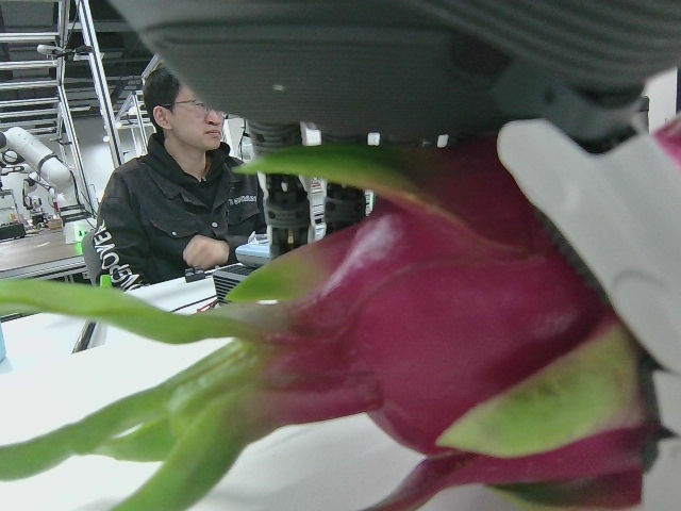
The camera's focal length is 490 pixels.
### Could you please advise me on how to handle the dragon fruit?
Please hold it gently around its body with light pressure so that the skin and soft scales aren't bruised or torn.

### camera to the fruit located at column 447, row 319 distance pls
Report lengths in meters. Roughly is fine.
0.10

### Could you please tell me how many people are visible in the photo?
There is one person visible in the photo.

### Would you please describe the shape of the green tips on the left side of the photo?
Long, narrow and tapering

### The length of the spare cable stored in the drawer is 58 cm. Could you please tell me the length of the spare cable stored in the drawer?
The spare cable stored in the drawer is 58 cm long.

